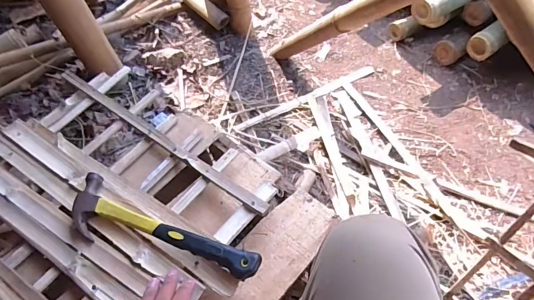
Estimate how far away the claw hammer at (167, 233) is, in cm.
48.0
